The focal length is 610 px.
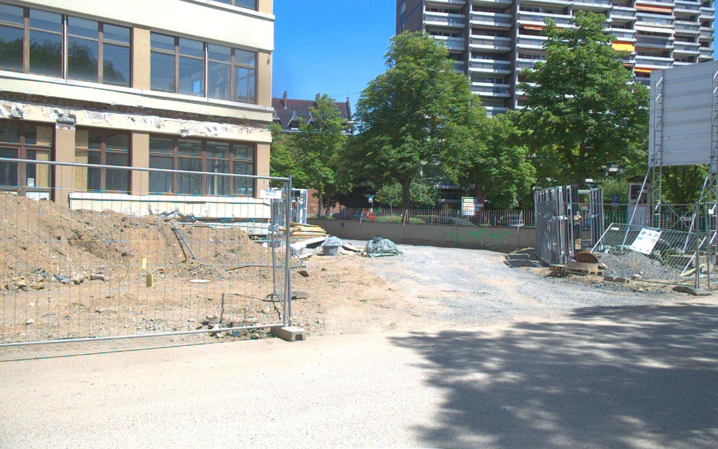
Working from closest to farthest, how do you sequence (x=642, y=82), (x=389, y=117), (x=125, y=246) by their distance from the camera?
1. (x=125, y=246)
2. (x=642, y=82)
3. (x=389, y=117)

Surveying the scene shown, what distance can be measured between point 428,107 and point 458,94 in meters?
3.36

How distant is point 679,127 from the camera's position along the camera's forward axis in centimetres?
2268

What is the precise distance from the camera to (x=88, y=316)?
8.74 m

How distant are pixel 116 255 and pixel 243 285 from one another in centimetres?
386

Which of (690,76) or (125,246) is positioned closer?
(125,246)

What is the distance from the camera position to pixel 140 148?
1018 inches

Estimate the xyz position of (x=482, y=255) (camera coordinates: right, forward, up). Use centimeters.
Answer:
(510, 2526, -122)

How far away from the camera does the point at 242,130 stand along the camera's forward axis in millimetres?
28661

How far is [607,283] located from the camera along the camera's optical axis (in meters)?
14.7

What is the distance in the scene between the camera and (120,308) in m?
9.19

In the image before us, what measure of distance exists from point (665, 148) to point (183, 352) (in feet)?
70.4

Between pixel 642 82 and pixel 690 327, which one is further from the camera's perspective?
pixel 642 82

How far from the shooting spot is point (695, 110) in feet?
72.9

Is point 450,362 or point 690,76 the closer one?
point 450,362

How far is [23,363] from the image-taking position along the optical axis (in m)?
6.38

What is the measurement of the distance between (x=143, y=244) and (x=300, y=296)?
6134 millimetres

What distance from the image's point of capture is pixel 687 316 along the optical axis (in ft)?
33.8

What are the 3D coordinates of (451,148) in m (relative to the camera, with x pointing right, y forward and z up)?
(5.75, 37.79, 4.47)

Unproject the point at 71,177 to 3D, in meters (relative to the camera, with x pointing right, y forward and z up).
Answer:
(-11.35, 24.24, 1.77)

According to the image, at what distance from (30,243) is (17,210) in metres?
1.22

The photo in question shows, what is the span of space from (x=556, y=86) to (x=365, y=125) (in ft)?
43.3

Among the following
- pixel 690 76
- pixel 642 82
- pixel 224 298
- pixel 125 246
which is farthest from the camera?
pixel 642 82
